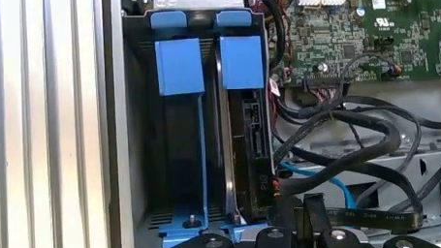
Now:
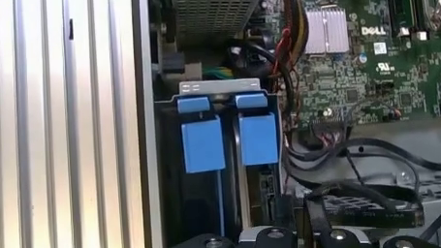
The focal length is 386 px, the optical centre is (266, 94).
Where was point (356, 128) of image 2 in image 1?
[353, 86]
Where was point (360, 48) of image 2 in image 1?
[357, 2]
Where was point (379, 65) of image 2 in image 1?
[378, 20]
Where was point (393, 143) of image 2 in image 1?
[393, 103]
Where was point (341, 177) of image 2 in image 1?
[338, 137]
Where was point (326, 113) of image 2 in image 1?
[321, 68]
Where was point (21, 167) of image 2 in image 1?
out of view
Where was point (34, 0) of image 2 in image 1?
out of view
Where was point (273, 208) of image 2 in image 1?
[258, 139]
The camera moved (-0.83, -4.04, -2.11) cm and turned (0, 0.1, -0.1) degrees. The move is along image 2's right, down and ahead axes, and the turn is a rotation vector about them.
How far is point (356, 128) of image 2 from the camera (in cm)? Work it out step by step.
Same point in image 1: (353, 86)
Lens distortion: small
With the camera's turn undone = (353, 86) rotated by (0, -0.1, 0.1) degrees = (352, 86)
Parallax in y = 86 - 128 = -42 px
Pixels from centre = 86 - 94 = -8 px
Depth = (focal length * move down - pixels from centre * move ahead) / parallax = (386 * (-4.04) - (-8) * (-2.11)) / (-42) = (-1559.44 - 16.88) / (-42) = -1576.32 / (-42) = 37.5 cm
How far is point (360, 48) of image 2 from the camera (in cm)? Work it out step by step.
Same point in image 1: (357, 2)
Lens distortion: small
With the camera's turn undone = (357, 2) rotated by (0, -0.1, 0.1) degrees = (356, 2)
Parallax in y = 2 - 48 = -46 px
Pixels from centre = 2 - 94 = -92 px
Depth = (focal length * move down - pixels from centre * move ahead) / parallax = (386 * (-4.04) - (-92) * (-2.11)) / (-46) = (-1559.44 - 194.12) / (-46) = -1753.56 / (-46) = 38.1 cm
